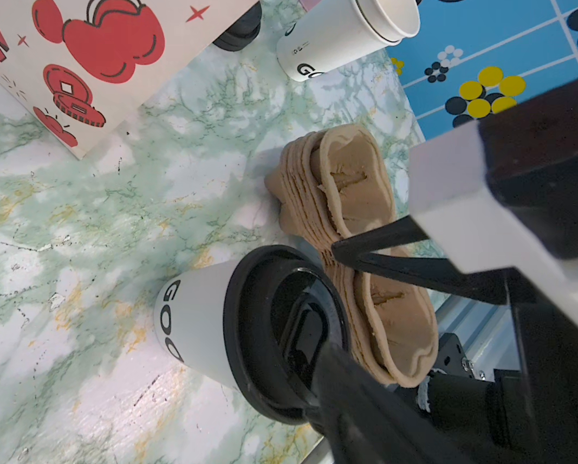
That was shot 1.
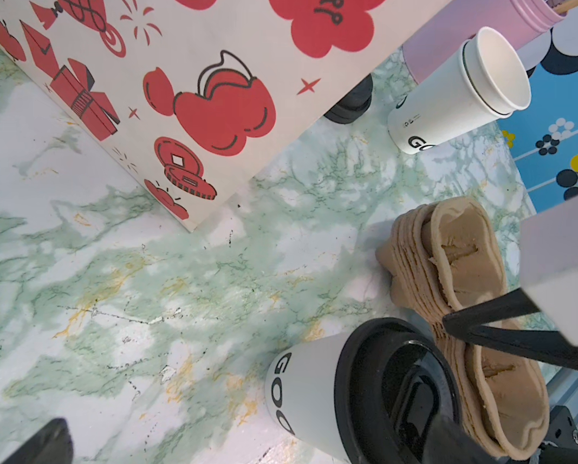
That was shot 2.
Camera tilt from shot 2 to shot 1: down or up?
down
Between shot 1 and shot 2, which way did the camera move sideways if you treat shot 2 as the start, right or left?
right
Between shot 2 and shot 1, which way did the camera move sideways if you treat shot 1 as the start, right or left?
left
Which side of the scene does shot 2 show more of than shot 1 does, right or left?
left
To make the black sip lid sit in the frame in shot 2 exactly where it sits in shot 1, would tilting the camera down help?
yes
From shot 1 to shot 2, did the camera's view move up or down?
up
